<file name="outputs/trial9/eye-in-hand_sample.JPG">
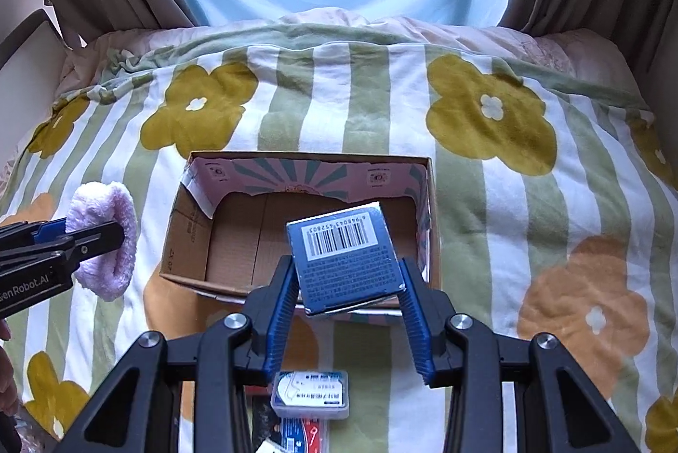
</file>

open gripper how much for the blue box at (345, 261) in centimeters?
Probably around 3.7 centimetres.

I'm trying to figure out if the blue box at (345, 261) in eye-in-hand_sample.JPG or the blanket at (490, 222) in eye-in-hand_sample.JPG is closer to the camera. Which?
It looks like the blue box is nearer.

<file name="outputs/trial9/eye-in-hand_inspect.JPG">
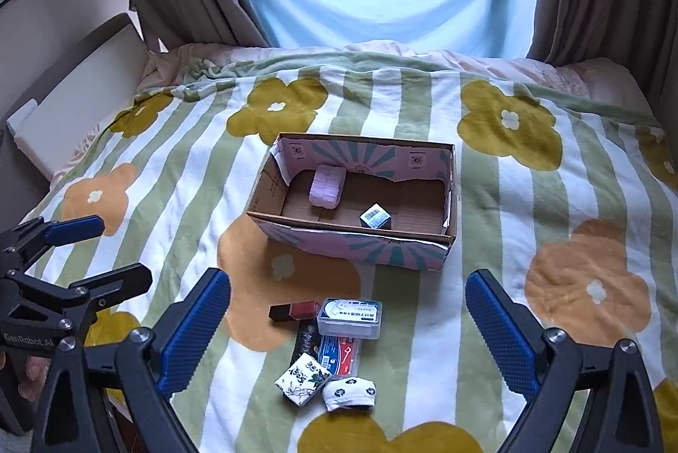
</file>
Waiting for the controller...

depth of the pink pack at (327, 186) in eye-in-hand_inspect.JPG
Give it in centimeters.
About 53.6 centimetres.

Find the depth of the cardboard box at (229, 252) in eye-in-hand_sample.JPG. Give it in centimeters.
Estimated at 39.8 centimetres.

